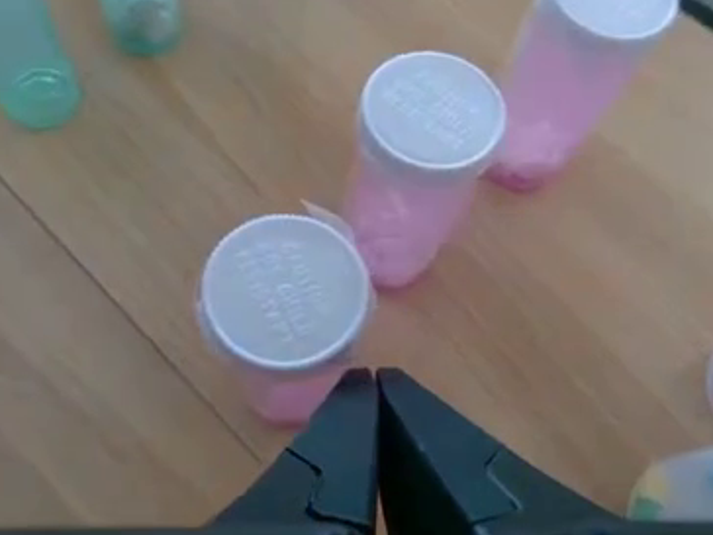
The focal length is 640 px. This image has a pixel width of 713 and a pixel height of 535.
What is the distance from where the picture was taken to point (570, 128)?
157 mm

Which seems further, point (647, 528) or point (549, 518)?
point (549, 518)

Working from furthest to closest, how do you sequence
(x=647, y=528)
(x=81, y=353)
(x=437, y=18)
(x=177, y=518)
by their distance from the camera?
1. (x=81, y=353)
2. (x=177, y=518)
3. (x=437, y=18)
4. (x=647, y=528)

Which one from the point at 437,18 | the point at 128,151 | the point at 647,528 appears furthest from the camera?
the point at 437,18

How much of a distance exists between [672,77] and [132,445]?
258mm

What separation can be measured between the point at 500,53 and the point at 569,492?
16.9 centimetres

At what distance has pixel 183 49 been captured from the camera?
0.194 m

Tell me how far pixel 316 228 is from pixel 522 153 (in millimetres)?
85

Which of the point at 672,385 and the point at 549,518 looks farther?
the point at 672,385

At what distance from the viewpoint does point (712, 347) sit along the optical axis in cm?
17.3

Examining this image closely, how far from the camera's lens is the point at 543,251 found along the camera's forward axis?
0.180m

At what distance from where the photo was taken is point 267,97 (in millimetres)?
191

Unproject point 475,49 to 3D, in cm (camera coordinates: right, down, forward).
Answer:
(3.7, -6.9, 20.5)

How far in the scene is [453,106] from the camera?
0.382 ft

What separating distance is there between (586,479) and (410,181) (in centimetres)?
9.1

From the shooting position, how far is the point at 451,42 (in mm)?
206

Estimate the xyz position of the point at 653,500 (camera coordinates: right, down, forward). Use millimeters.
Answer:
(66, 52, 142)

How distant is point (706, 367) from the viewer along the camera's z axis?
0.171 m

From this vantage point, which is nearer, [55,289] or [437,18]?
[437,18]

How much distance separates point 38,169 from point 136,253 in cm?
4.0

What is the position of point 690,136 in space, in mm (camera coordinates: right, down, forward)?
(102, -40, 200)

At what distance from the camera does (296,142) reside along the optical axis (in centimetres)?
18.5

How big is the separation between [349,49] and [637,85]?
0.301 feet
